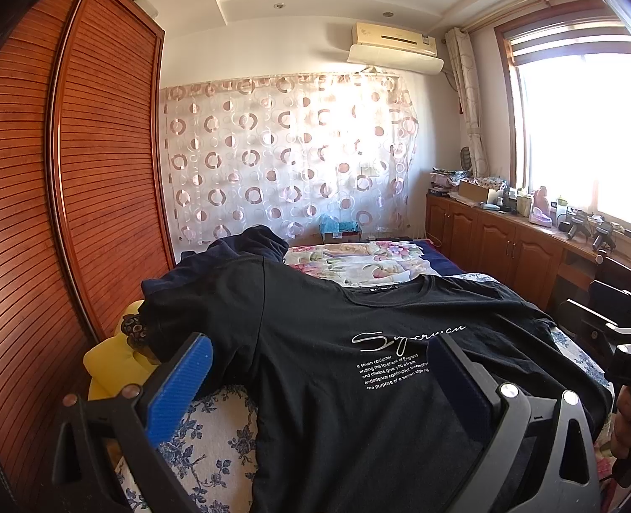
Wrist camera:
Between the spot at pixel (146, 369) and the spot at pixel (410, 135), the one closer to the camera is the spot at pixel (146, 369).
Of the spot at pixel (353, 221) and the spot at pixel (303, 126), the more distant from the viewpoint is the spot at pixel (353, 221).
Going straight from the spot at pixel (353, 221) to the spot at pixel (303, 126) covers 92 centimetres.
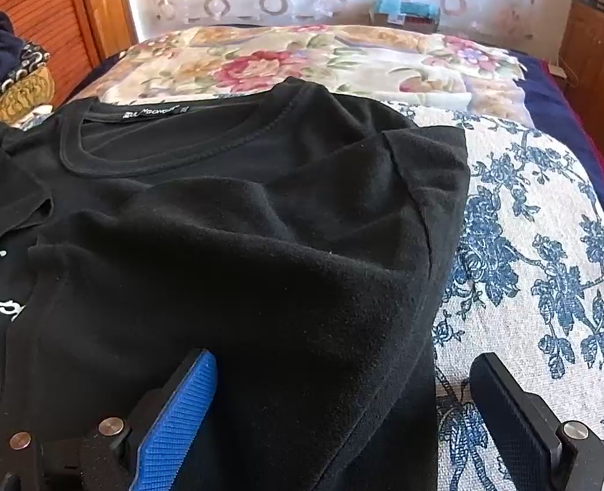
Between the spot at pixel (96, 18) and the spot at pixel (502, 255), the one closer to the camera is the spot at pixel (502, 255).
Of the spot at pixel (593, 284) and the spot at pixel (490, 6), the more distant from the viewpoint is the spot at pixel (490, 6).
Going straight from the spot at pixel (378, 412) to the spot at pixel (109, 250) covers 12 centimetres.
